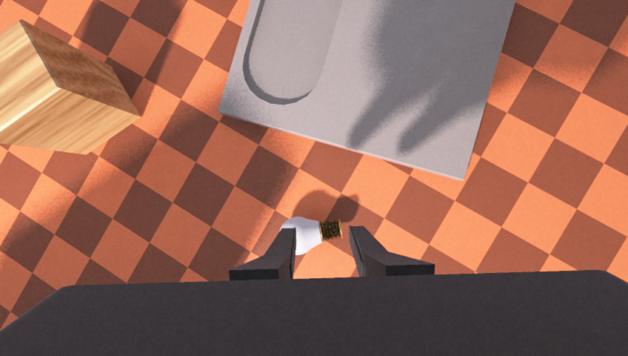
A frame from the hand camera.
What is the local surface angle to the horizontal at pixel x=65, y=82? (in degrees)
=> 90°
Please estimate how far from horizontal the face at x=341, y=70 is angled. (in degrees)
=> 0°
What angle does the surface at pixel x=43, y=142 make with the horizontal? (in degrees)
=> 90°
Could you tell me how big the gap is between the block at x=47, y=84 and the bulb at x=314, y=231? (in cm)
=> 12 centimetres
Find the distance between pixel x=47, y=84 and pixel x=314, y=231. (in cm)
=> 15 centimetres
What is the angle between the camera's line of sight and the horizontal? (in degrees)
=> 84°
